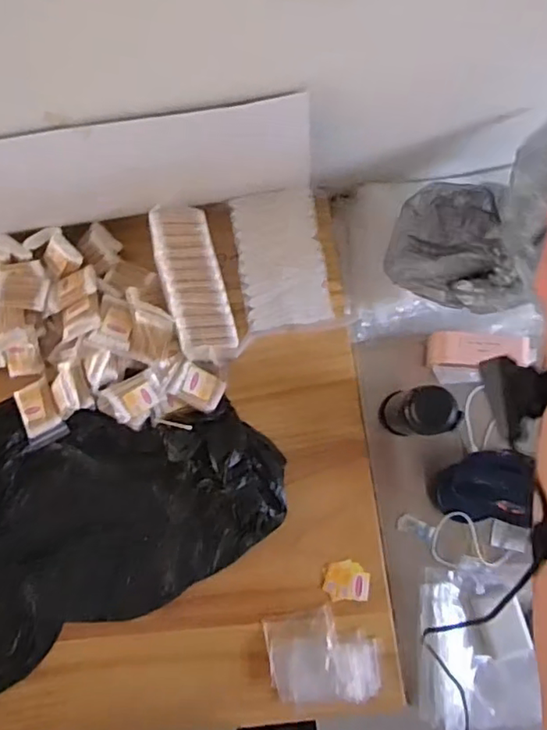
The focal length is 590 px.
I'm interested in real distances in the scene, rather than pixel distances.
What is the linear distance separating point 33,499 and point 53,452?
3.09 inches

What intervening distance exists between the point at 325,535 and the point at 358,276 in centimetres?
39.1

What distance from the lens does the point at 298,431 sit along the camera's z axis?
0.887m

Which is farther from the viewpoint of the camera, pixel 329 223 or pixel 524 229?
pixel 329 223

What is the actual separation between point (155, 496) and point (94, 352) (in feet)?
0.773

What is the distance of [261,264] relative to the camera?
0.826m

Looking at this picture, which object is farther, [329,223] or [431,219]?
[329,223]

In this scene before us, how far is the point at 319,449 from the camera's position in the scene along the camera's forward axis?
2.885ft

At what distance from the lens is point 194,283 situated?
0.797 meters

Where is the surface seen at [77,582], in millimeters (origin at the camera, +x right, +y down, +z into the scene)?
(-293, 325, 879)

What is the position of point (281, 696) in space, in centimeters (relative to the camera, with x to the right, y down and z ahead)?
(1.1, 46.5, 83.2)

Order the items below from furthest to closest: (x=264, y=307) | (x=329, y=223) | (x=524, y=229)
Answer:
(x=329, y=223)
(x=264, y=307)
(x=524, y=229)

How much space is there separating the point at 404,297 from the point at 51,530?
2.101ft

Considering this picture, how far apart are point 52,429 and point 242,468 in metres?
0.302

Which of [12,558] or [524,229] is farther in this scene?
[12,558]

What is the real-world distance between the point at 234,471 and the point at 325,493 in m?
0.155

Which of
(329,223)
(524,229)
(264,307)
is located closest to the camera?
(524,229)

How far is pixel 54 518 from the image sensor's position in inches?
34.90

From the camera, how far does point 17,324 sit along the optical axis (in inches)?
33.61

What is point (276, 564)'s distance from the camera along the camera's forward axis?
0.875 m

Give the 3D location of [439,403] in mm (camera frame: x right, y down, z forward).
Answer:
(204, 47, 726)

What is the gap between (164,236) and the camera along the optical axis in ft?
2.624

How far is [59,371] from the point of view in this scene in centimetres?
85.5
